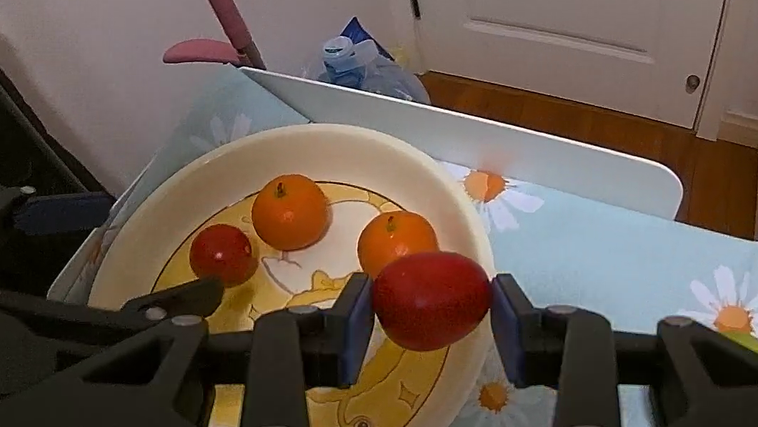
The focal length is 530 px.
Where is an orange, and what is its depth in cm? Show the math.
Position in the image: (288, 209)
Opposite edges: (251, 212), (328, 212)
Size in pixels = 328 - 251 = 77 px
True size ≈ 3.9 cm
Distance from the camera = focal length · true size / size in pixels = 530 · 3.9 / 77 = 26.8 cm
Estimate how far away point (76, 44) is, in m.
0.619
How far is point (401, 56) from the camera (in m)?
1.471
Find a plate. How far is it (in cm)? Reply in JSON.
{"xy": [368, 174], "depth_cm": 27.8}
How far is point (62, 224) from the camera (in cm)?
20.5
